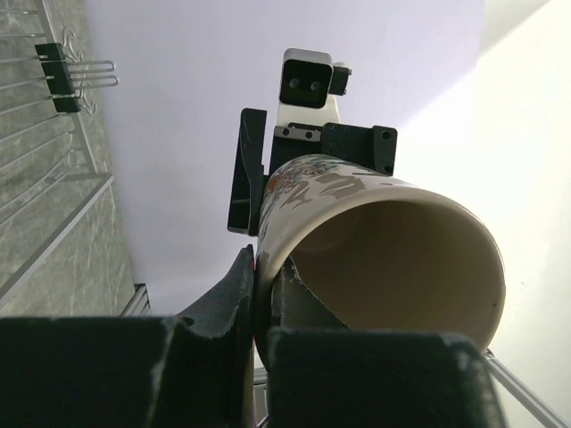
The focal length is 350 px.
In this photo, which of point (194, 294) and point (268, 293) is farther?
point (194, 294)

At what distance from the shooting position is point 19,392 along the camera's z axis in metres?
0.03

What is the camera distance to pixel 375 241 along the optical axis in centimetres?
20.0

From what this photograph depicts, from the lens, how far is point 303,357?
0.103 feet

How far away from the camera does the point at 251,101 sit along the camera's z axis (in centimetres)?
80.0

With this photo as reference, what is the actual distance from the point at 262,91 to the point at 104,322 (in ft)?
2.69

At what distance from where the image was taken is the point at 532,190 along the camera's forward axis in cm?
96.0

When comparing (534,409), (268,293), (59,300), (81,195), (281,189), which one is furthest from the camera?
(534,409)

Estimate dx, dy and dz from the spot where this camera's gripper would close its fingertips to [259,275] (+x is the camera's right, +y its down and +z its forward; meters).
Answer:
(-0.002, 0.001, -0.035)

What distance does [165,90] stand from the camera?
0.78 m

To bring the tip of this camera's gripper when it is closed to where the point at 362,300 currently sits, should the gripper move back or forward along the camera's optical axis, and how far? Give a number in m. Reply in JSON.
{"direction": "forward", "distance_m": 0.031}

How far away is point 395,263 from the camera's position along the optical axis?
18.1 cm

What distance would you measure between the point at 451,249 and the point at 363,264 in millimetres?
60

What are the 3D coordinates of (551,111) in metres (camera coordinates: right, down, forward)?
(0.703, -0.275, 0.907)

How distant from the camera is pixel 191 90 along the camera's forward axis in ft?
2.56

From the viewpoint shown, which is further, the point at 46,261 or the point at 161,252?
the point at 161,252

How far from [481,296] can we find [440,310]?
0.069 ft

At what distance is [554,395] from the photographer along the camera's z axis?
3.973 ft

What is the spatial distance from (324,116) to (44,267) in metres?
0.43

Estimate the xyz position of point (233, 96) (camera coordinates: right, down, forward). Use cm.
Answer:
(-11.6, -27.2, 79.4)

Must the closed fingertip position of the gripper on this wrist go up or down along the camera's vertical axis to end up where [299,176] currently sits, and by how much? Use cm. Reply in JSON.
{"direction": "up", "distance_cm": 3.8}

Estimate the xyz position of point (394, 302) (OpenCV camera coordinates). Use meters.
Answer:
(0.054, 0.042, 0.169)

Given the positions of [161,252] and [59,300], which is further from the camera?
[161,252]

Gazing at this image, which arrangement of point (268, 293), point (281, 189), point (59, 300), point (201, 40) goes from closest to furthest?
point (268, 293)
point (281, 189)
point (59, 300)
point (201, 40)

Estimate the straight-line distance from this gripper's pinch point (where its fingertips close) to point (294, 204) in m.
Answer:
0.03

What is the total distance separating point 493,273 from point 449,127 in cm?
86.1

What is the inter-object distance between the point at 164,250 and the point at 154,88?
0.38m
